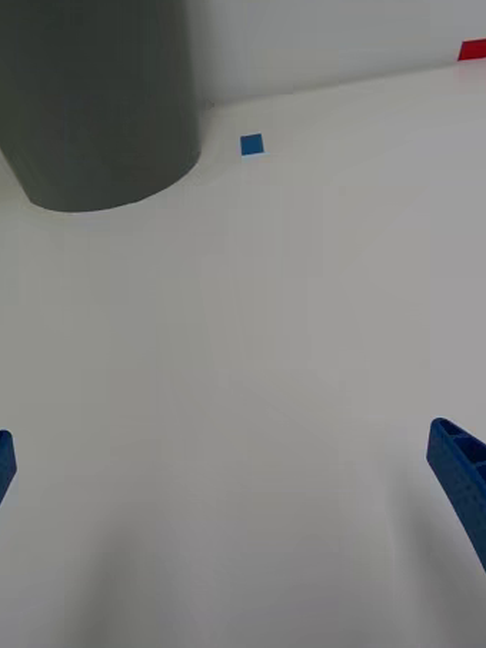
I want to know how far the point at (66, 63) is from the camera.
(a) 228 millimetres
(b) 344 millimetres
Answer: (b)
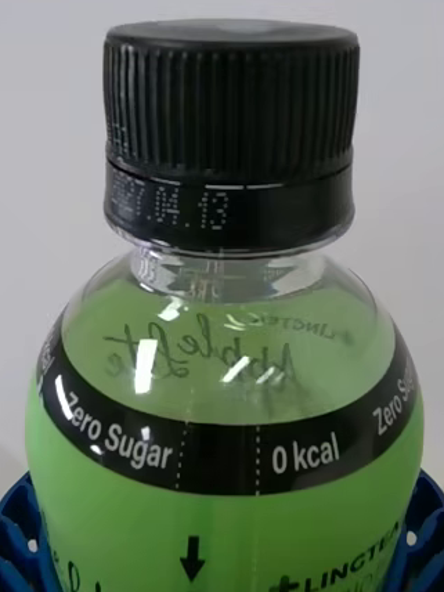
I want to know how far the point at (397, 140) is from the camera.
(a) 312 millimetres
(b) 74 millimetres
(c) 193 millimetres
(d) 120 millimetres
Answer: (a)
